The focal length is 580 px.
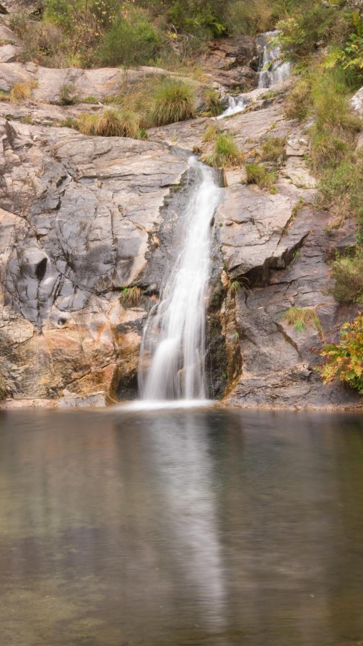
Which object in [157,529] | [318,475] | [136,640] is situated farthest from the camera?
[318,475]

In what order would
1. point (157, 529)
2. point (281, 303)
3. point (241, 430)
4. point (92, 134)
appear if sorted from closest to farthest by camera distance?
1. point (157, 529)
2. point (241, 430)
3. point (281, 303)
4. point (92, 134)

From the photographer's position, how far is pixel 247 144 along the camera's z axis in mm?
14383

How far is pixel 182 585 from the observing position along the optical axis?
3.51m

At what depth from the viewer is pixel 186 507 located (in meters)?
4.94

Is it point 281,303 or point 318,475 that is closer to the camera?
point 318,475

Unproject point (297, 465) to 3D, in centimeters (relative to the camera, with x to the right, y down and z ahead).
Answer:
(121, 149, 608)

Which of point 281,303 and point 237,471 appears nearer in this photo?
point 237,471

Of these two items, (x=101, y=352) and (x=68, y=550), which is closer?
(x=68, y=550)

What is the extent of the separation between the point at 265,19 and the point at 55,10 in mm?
7625

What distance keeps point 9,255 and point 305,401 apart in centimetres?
667

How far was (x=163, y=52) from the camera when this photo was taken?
19.7 m

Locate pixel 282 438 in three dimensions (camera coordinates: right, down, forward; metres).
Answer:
(1.26, 1.44, 7.24)

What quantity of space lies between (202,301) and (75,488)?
5886 millimetres

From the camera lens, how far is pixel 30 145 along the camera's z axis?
13917 millimetres

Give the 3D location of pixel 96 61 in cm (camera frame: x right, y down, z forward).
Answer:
(-288, -881, 1962)

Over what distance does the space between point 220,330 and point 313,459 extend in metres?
4.58

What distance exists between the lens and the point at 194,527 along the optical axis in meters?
4.49

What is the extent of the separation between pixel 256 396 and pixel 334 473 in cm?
393

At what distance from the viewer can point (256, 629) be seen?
299cm

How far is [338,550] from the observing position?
392cm

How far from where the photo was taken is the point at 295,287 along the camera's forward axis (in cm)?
1052

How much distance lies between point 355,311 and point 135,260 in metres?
4.40
